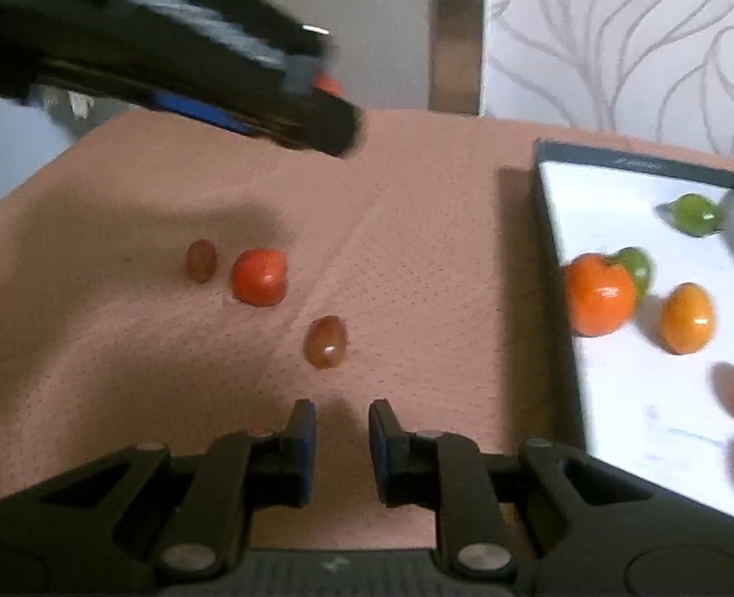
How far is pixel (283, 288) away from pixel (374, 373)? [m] 0.068 m or so.
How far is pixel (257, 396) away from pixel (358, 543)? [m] 0.082 m or so.
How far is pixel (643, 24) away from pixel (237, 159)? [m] 0.470 m or so.
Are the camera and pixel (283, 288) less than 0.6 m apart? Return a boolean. True
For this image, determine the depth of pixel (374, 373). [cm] The camera is 22.6 cm from pixel (374, 373).
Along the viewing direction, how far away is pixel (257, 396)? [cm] Looks like 21.6 cm.
